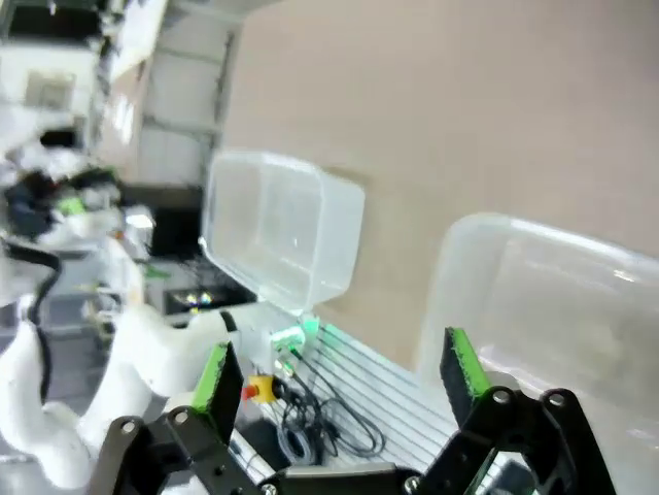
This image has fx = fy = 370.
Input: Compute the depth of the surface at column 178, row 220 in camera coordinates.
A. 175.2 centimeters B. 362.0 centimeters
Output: A
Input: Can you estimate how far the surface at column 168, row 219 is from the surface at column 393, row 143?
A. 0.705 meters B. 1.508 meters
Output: B
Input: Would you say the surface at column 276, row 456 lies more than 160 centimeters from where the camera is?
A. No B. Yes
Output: A
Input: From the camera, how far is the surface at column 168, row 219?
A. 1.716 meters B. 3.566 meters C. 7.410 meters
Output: A
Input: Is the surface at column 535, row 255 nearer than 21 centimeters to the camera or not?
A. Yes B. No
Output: B
